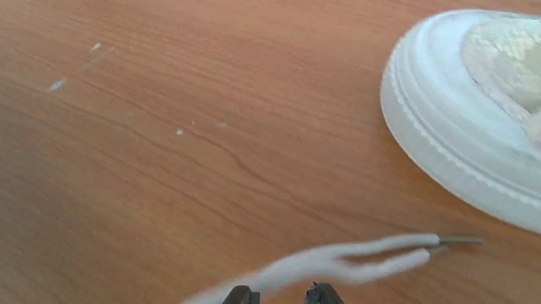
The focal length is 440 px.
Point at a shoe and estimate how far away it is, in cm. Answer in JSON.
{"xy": [508, 105], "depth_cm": 17.8}
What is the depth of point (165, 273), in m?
0.21
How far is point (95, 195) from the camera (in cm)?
23.4
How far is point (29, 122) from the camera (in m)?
0.27
